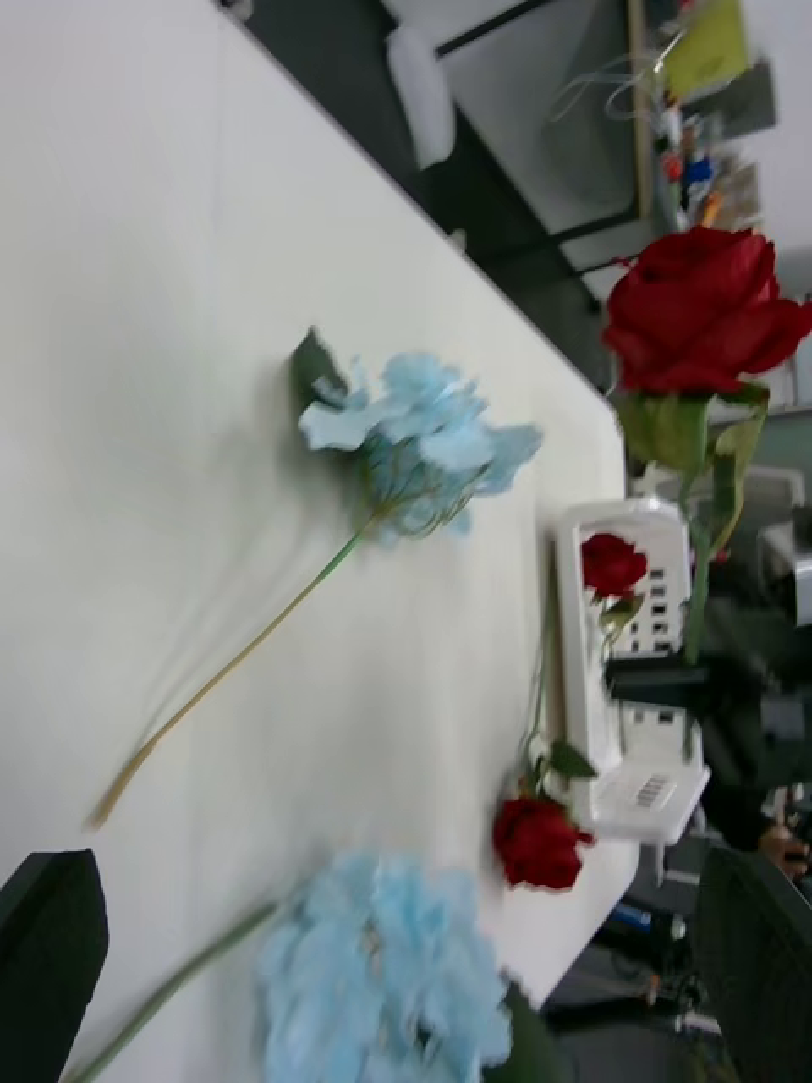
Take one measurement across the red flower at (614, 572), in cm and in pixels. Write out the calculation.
Real span ≈ 7.2 cm
Edges: (614, 535), (614, 596)
Span in pixels = 596 − 535 = 61 px
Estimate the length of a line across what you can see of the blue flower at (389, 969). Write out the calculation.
Real span ≈ 12.0 cm
Edges: (259, 969), (494, 969)
Span in pixels = 494 − 259 = 235 px
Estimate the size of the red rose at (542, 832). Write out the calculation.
Real span ≈ 7.0 cm
Edges: (538, 886), (545, 801)
Span in pixels = √((545 − 538)² + (886 − 801)²) = 85 px
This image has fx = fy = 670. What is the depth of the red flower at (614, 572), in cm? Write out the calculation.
Depth = focal length × real span ÷ span in pixels = 670 × 7.2 ÷ 61 = 79.1 cm
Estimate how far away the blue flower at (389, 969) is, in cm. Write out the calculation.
Depth = focal length × real span ÷ span in pixels = 670 × 12.0 ÷ 235 = 34.2 cm
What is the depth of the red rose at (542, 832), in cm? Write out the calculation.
Depth = focal length × real span ÷ span in pixels = 670 × 7.0 ÷ 85 = 55.2 cm
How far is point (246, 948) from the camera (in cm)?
33.7
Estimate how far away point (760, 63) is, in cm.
209.7
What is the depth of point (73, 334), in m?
0.28
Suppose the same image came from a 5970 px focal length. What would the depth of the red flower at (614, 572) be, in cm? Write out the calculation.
Depth = focal length × real span ÷ span in pixels = 5970 × 7.2 ÷ 61 = 704.7 cm
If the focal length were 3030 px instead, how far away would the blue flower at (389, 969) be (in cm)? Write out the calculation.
Depth = focal length × real span ÷ span in pixels = 3030 × 12.0 ÷ 235 = 154.7 cm
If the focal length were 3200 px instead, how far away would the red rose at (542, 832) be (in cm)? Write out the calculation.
Depth = focal length × real span ÷ span in pixels = 3200 × 7.0 ÷ 85 = 263.5 cm
